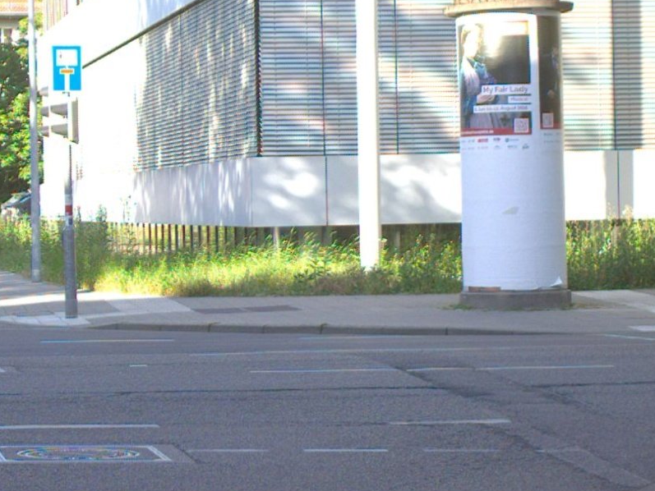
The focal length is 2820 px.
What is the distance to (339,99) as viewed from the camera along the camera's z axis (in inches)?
1861

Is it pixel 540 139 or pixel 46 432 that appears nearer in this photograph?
pixel 46 432

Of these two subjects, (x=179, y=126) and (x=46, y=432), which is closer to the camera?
(x=46, y=432)

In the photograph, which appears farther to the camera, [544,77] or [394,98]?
[394,98]

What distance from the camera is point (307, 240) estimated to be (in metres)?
41.6

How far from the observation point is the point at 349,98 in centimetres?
4727

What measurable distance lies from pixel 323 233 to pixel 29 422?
28.9 m

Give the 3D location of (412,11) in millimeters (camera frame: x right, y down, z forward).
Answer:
(1422, -3916, 47457)

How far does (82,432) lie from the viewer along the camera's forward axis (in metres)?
18.4

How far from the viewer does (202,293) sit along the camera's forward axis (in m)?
41.0

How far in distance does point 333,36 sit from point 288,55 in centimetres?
83

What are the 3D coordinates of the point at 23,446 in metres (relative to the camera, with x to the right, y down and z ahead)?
(-1.86, 1.22, 17.23)

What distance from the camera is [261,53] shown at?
49.3 metres

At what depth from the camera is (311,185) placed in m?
47.1

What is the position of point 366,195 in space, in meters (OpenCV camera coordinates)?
(0.65, -0.84, 47.21)

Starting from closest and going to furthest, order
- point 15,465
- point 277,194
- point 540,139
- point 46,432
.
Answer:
point 15,465 → point 46,432 → point 540,139 → point 277,194

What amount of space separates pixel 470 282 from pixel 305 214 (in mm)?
7271

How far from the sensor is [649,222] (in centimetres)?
4133

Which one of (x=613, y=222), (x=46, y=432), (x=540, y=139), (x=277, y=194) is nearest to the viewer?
(x=46, y=432)

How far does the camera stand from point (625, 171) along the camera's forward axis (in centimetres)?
4796

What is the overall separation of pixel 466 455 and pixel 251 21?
112ft

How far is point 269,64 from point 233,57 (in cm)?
446

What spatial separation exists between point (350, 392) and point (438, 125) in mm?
25905
